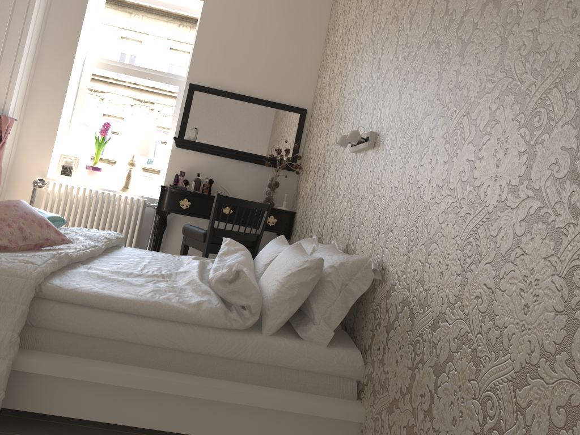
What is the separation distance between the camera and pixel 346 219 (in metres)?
2.42

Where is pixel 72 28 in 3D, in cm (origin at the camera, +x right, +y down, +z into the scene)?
(-185, -161, 413)

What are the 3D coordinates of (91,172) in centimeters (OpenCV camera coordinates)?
(-169, -39, 425)

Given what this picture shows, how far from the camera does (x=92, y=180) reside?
14.0 feet

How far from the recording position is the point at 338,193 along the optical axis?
2.70 metres

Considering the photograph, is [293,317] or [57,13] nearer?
[293,317]

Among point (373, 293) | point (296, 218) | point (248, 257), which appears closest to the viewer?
point (373, 293)

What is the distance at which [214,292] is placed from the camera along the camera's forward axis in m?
1.82

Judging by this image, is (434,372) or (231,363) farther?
(231,363)

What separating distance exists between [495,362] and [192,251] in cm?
356

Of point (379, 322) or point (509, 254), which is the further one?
point (379, 322)

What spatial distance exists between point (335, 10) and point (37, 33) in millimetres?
2482

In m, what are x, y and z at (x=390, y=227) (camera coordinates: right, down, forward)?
(0.35, 0.03, 1.77)

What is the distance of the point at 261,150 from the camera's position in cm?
438

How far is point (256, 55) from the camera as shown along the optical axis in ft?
14.2

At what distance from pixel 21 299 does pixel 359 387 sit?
114cm

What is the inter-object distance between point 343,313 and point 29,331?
103 centimetres

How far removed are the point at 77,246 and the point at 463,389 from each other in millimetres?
1598

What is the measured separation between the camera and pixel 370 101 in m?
2.37

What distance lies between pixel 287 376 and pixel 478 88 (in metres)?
1.10

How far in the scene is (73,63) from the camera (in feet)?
13.6

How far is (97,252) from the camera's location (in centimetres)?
224

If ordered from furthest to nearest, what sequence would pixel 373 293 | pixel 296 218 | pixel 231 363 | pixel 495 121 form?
pixel 296 218
pixel 373 293
pixel 231 363
pixel 495 121
